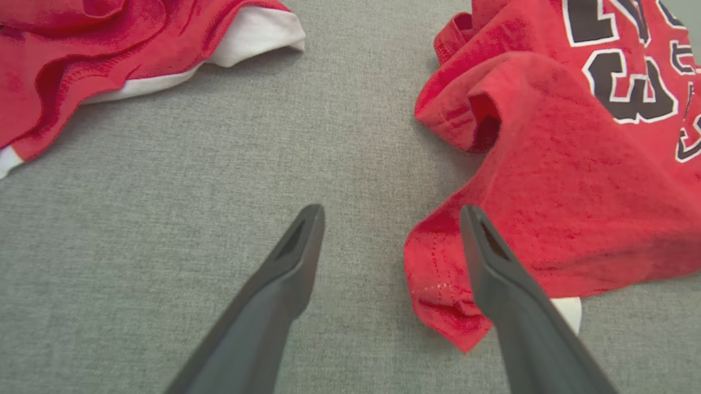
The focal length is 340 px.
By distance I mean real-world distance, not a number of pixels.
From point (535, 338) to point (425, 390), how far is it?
7.9cm

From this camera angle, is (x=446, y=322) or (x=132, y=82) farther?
(x=132, y=82)

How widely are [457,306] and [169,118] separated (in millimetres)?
158

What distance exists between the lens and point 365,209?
0.16m

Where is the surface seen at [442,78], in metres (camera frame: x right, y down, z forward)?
(0.049, -0.064, 0.178)

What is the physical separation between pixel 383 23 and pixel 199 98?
0.14 m

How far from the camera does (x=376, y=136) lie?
7.11 inches

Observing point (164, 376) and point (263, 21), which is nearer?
point (164, 376)

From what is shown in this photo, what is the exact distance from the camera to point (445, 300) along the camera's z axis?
12.1cm

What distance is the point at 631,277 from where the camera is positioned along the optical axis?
142mm

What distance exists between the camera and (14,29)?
0.17 metres

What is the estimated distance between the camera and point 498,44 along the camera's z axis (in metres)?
0.17

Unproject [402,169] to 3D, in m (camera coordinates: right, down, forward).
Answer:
(0.027, -0.014, 0.171)

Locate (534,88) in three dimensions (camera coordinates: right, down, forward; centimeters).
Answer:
(7.5, -4.5, 13.2)

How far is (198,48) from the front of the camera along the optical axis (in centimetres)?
16.5

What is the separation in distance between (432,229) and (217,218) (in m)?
0.09

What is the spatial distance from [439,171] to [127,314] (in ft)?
0.48

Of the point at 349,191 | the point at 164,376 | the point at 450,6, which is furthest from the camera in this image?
the point at 450,6

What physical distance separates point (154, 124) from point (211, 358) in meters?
0.14

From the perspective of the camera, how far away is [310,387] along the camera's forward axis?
0.412ft

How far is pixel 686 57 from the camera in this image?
19.5 cm

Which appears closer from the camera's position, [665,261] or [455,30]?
[665,261]

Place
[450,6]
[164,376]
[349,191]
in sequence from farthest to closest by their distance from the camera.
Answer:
[450,6], [349,191], [164,376]
